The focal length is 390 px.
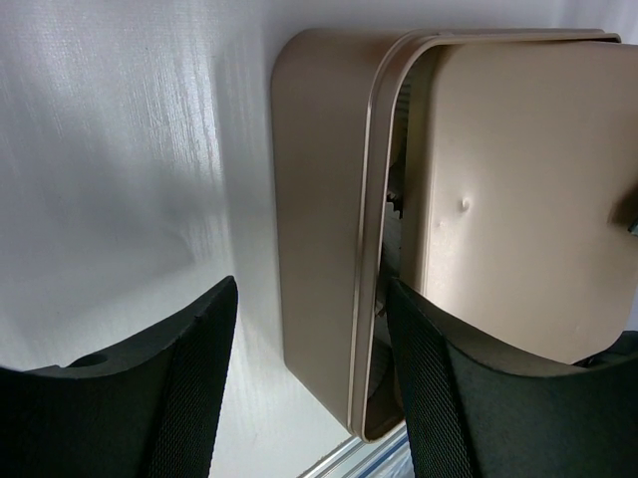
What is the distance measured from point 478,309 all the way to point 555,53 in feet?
0.366

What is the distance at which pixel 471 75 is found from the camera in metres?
0.133

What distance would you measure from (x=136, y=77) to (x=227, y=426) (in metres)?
0.173

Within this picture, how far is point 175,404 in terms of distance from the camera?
0.083 m

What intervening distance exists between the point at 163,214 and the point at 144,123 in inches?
1.26

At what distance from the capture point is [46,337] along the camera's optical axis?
0.130 meters

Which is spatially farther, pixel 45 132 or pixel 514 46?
pixel 514 46

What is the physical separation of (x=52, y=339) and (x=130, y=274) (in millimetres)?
32

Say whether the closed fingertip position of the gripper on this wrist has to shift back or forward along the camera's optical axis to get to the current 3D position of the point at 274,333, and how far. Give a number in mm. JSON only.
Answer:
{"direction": "forward", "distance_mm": 52}

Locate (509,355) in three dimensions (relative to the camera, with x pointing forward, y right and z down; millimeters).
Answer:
(80, 39, 23)

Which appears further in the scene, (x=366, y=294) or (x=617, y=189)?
(x=617, y=189)

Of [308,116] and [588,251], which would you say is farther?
[588,251]

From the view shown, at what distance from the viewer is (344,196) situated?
13.3 centimetres

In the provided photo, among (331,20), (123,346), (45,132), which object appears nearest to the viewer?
(123,346)

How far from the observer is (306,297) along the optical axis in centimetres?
17.3

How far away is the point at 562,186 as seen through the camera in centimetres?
18.1

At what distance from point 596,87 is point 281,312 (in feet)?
0.592

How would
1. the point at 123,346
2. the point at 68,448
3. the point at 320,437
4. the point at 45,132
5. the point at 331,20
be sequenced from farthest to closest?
the point at 320,437 → the point at 331,20 → the point at 45,132 → the point at 123,346 → the point at 68,448

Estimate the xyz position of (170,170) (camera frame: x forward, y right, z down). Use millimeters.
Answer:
(136, -52, -24)

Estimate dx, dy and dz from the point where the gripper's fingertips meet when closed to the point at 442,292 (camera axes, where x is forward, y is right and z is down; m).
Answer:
(0.008, 0.052, 0.002)

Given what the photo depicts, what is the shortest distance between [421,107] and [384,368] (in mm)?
155

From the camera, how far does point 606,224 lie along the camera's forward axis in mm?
213

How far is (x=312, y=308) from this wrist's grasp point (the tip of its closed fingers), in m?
0.026

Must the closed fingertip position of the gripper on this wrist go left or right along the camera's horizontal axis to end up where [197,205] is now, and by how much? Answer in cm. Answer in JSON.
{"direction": "left", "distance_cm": 4.3}

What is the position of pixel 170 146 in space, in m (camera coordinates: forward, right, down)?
(0.133, -0.051, -0.032)

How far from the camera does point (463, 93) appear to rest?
0.133 m

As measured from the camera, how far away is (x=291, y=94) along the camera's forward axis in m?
0.139
